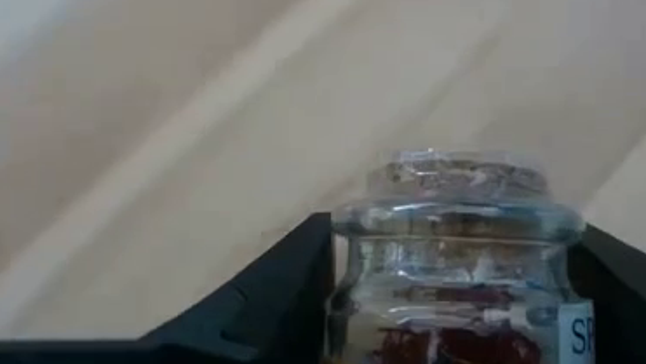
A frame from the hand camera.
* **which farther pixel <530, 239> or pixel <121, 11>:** pixel <121, 11>
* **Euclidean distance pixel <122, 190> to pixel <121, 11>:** 51 mm
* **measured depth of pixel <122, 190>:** 150 mm
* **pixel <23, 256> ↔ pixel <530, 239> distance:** 127 mm
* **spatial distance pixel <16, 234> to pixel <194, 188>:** 45 mm
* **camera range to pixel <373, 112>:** 148 mm
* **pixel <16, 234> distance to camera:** 150 mm
